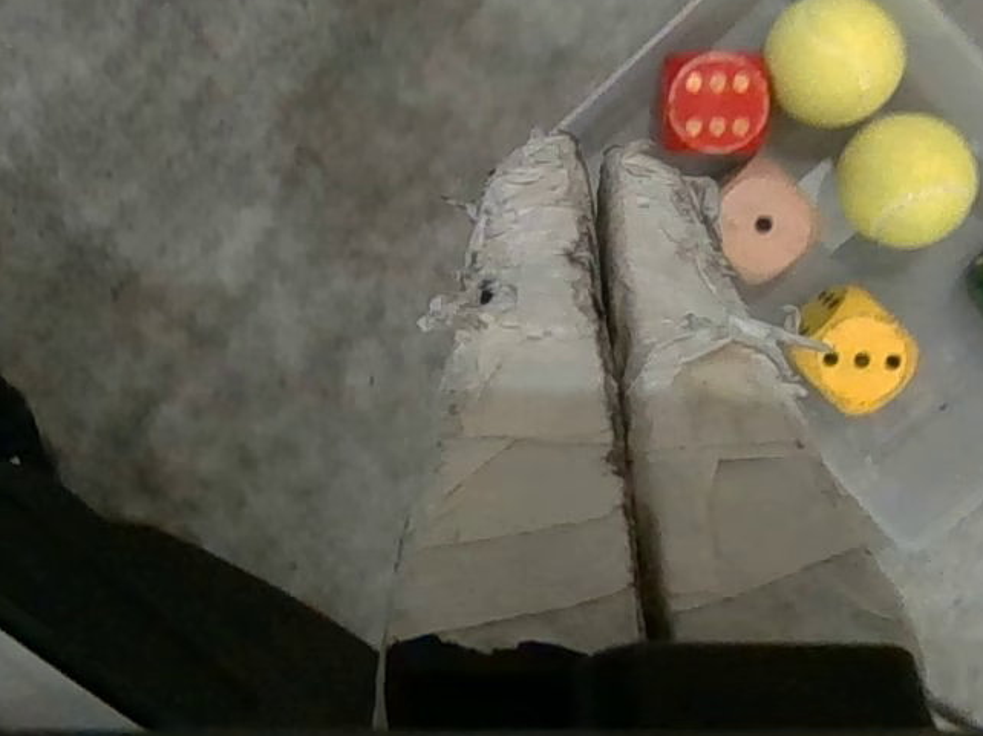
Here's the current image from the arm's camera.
When a scanner sweeps this picture from top to bottom, does it reach the red die @ [717, 81] later than the yellow die @ [859, 372]?

no

If you crop this photo a little at a time from the top edge, which of the yellow die @ [859, 372] or the red die @ [717, 81] gets cut off first?

the red die

